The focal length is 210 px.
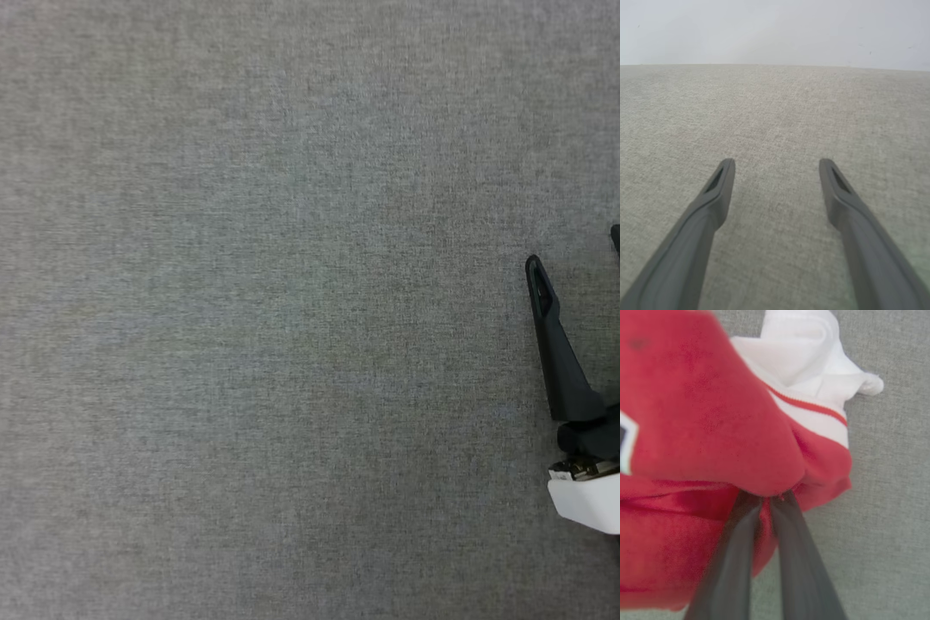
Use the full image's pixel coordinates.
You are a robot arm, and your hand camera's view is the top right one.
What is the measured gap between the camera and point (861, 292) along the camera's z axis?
0.061m

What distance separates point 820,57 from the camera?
0.460 metres

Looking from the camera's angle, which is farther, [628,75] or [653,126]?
[628,75]

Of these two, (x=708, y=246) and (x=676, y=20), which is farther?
(x=676, y=20)

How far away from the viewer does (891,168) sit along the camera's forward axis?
112 millimetres

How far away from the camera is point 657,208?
0.348 ft

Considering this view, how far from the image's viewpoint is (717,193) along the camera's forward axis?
0.276 ft

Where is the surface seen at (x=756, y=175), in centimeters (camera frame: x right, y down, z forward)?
(-1.0, 1.1, 11.6)

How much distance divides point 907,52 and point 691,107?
42.5cm

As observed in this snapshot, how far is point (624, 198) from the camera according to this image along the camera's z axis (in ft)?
0.370

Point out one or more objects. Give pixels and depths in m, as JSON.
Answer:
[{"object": "pale wall", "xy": [801, 30], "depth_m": 0.439}]

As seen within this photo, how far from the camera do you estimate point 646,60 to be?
0.655 metres

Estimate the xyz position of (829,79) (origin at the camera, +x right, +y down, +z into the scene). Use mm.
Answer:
(52, -72, 200)

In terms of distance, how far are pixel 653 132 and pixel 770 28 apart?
40.8cm

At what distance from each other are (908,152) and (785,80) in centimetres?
13.3

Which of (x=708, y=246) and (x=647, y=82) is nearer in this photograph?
(x=708, y=246)

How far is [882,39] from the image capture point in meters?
0.399

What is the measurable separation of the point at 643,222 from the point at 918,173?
0.141m
